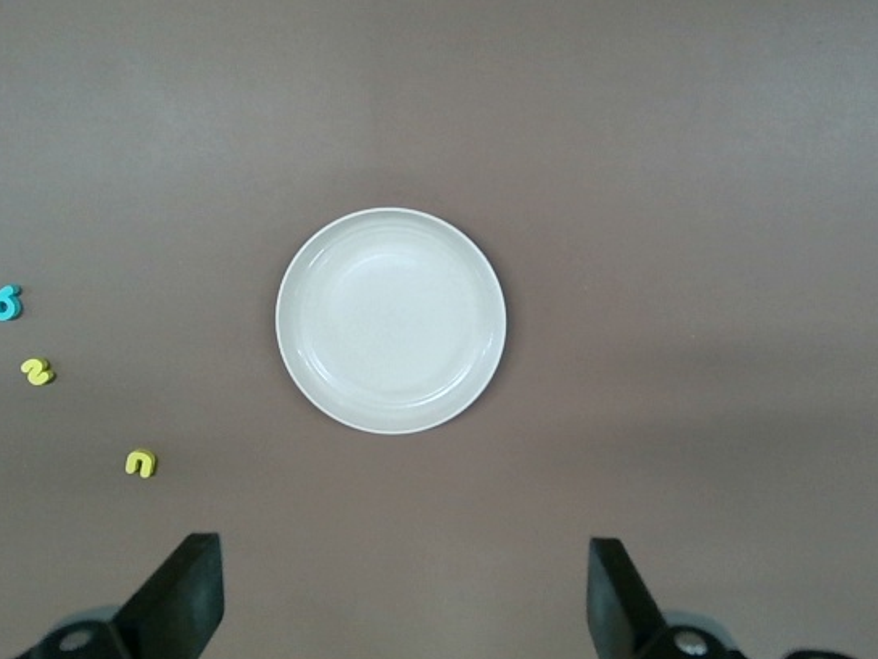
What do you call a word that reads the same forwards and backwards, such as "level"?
A word like that is called a palindrome.
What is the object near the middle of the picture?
It is a round, pale plate with a raised rim.
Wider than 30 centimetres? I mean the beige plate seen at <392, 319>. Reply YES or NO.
NO
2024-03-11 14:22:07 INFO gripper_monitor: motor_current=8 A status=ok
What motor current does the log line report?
The log line reports a motor current of 8 A.
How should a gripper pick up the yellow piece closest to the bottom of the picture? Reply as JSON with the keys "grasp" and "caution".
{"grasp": "close the fingers gently on opposite outer sides of the piece", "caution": "it is small and low, so come down slowly and avoid pressing hard into the surface"}
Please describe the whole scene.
A pale round plate sits on a plain brownish-grey surface, with a few small blue and yellow character-shaped pieces off to the left. Two dark gripper fingers reach in from the bottom corners. The rest of the surface is empty.
